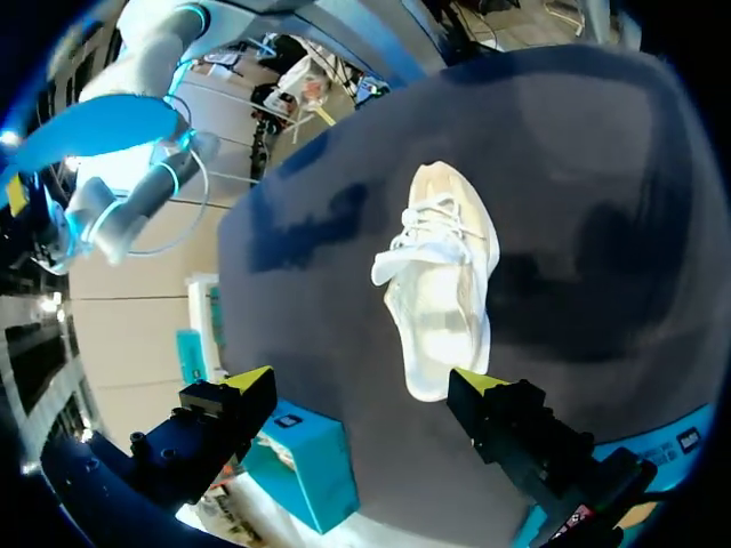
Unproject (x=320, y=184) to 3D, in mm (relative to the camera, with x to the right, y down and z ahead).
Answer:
(-91, -201, 478)

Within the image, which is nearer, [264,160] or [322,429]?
[322,429]

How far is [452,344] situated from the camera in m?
0.234

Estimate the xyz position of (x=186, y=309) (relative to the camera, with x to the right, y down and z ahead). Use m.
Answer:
(-1.540, 0.265, 1.688)

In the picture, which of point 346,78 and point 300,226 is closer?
point 300,226

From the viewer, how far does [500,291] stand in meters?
0.273

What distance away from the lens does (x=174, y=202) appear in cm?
150.8

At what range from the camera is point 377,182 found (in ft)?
1.278

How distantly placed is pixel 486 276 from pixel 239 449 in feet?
0.875

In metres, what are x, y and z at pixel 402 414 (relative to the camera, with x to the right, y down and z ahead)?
(0.066, 0.229, 0.359)

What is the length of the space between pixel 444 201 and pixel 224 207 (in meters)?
2.253

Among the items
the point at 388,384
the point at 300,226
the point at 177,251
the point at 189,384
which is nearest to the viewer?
the point at 388,384

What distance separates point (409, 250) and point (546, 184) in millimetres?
228

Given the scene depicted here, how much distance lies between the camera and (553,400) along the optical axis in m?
0.214

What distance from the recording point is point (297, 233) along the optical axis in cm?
52.4

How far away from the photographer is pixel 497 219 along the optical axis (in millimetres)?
274

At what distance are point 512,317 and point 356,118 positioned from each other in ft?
1.501

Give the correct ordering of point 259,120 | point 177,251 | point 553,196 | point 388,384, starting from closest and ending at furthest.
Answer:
1. point 553,196
2. point 388,384
3. point 177,251
4. point 259,120

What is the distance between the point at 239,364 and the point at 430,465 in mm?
723

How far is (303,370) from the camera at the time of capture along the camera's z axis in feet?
1.700

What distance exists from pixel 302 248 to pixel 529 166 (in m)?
0.455

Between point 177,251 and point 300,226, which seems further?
point 177,251

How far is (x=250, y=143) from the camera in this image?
211.5 cm
